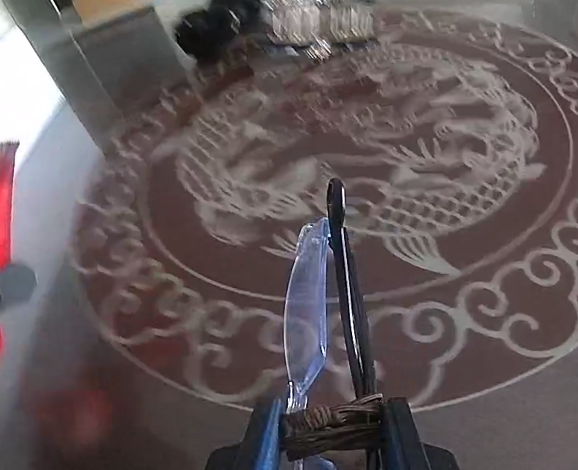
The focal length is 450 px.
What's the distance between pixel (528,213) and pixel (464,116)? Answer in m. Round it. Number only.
0.08

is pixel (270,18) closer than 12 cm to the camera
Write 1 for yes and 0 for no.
0

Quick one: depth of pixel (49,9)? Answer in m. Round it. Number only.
3.27

